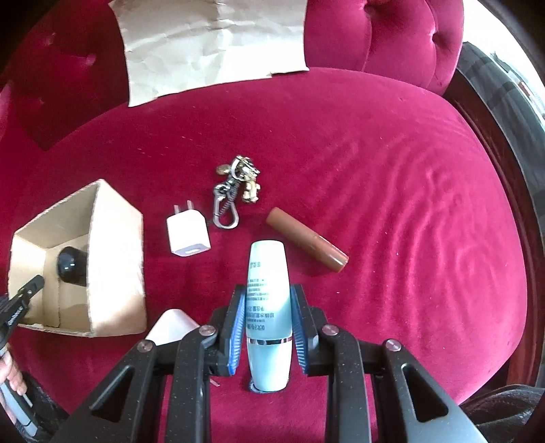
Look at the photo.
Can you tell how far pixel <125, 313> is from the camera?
4.7 in, roughly.
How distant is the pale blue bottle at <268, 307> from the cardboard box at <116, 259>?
That's roughly 4.7 in.
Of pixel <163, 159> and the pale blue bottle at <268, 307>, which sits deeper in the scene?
Pixel <163, 159>, I'd say.
